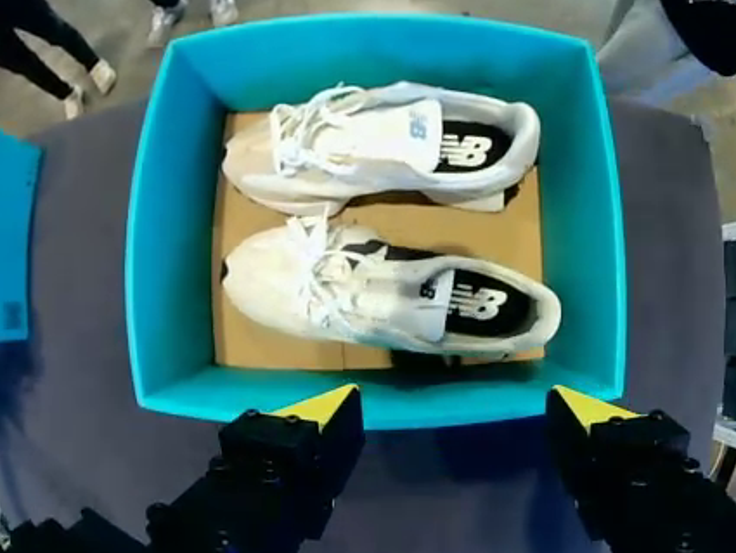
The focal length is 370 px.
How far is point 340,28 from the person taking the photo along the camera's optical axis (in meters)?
0.241

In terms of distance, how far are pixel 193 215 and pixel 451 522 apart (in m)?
0.431

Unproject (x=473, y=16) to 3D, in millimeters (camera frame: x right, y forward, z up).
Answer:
(370, 1176, 1069)

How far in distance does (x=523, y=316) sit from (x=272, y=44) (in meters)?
0.326

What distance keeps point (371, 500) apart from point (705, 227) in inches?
22.34

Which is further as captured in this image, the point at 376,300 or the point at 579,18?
the point at 579,18

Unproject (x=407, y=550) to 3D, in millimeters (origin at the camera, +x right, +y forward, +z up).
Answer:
(25, 355, -335)

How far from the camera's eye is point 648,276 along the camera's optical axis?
0.348 meters

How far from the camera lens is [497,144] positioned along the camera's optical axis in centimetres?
30.5

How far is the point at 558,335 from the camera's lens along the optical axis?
0.315 m

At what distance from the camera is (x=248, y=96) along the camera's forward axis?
337mm

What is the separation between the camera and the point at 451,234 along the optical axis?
357mm

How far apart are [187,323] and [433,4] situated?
1.500 m

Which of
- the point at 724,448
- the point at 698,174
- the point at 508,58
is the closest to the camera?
the point at 508,58

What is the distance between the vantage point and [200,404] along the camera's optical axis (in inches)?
9.34

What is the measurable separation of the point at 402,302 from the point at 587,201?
0.171 metres

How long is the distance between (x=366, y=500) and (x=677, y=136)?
0.633 m

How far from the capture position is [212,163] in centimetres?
35.8

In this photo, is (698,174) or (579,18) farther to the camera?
(579,18)

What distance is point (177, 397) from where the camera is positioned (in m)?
0.246

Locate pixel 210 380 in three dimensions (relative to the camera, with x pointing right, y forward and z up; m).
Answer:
(-0.151, 0.309, -0.095)

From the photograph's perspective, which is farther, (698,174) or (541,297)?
(698,174)

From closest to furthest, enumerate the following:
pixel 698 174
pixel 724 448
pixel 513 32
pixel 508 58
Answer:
pixel 513 32 → pixel 508 58 → pixel 698 174 → pixel 724 448
